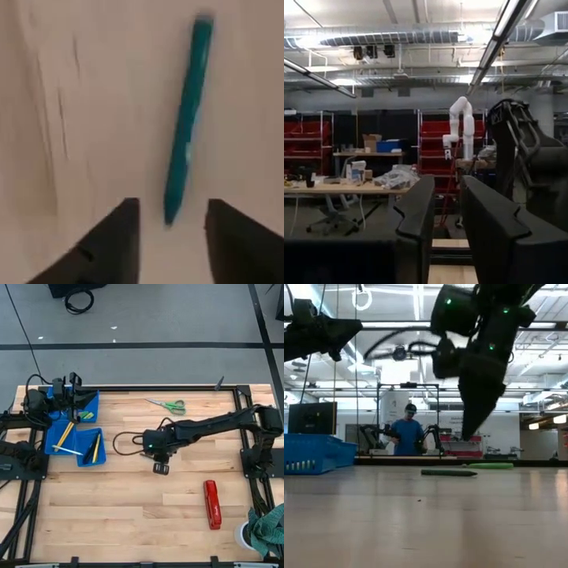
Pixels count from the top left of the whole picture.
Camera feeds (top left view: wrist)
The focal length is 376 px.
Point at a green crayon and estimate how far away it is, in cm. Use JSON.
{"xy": [186, 120], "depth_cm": 16.0}
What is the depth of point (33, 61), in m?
0.16
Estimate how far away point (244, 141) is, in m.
0.16
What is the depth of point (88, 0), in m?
0.16
